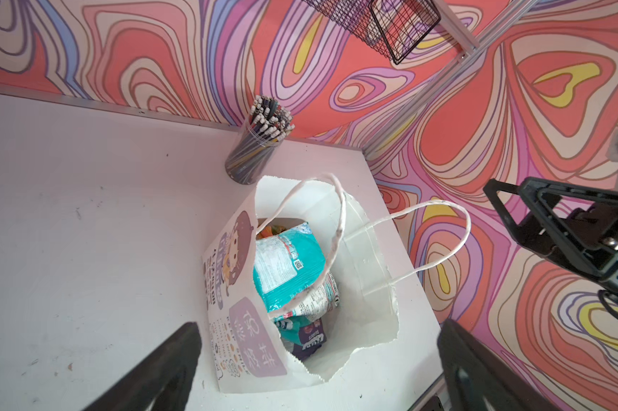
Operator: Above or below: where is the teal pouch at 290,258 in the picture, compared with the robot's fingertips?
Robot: Above
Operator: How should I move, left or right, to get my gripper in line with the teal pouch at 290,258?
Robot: Left
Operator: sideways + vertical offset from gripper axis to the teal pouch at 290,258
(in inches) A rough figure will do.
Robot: Left: 1 inch, then down: 4 inches
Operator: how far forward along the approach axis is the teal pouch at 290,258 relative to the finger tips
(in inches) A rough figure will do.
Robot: 7 inches
